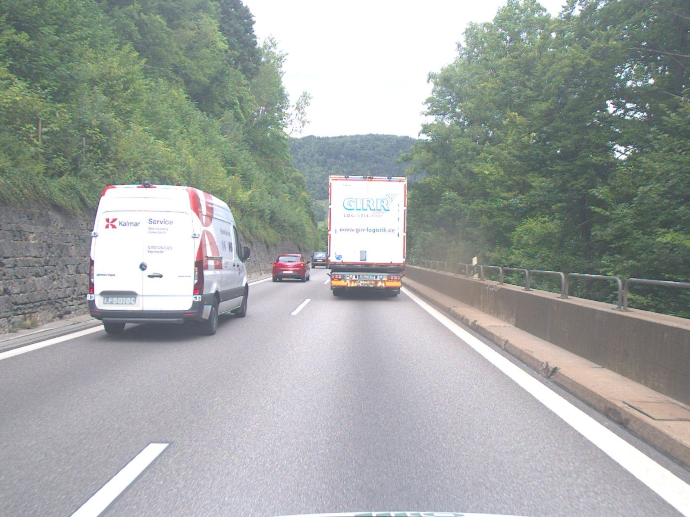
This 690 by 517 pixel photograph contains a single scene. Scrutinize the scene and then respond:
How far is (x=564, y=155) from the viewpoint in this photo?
24.4 m

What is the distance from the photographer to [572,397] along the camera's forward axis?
759cm

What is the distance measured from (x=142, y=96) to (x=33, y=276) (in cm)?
1708

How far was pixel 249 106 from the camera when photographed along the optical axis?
71.7 meters

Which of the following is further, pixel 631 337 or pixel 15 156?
pixel 15 156

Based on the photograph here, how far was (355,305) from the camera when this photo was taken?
20.8m

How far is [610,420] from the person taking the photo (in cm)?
646

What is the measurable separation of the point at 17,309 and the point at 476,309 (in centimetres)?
1046

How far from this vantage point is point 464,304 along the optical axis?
1923 centimetres

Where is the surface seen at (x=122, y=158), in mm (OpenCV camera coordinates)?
(-6841, -2935, 21701)

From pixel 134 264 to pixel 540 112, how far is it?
55.9 feet

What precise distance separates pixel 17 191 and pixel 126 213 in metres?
4.06

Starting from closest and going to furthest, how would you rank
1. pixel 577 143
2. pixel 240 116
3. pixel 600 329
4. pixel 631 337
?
1. pixel 631 337
2. pixel 600 329
3. pixel 577 143
4. pixel 240 116

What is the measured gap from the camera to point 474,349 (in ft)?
37.4

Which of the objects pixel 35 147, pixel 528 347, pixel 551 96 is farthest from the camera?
pixel 551 96

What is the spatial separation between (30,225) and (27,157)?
154 centimetres

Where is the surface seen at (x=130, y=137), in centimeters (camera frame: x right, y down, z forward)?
(-707, -381, 2326)

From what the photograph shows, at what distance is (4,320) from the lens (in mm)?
12267

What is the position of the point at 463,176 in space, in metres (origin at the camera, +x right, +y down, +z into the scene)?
(10.01, -6.62, 58.57)

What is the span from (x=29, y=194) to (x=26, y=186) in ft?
0.60

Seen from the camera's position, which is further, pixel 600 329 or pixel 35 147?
pixel 35 147

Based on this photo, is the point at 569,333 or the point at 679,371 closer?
the point at 679,371

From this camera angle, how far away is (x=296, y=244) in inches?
3008
